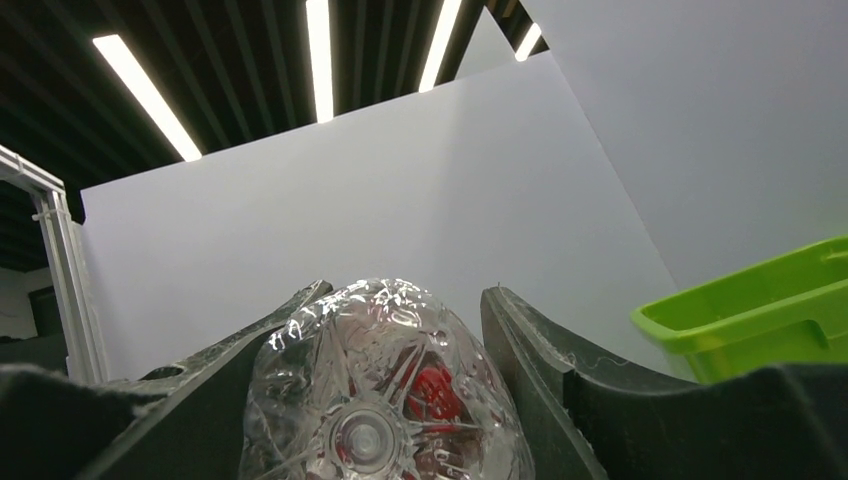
**Question:** The green bin at (764, 317) stays put; if you carried the bottle at (340, 389) there, would you move it right or left across the image?
**Answer:** right

**Question:** Would a 4 centimeters forward shift leave the gripper's fingertips beyond the green bin at (764, 317)? Write 1 for yes and 0 for no.
**Answer:** 0

**Question:** From the camera's point of view, does the green bin at (764, 317) need to move closer or farther to get to the bottle at (340, 389)?
**Answer:** closer

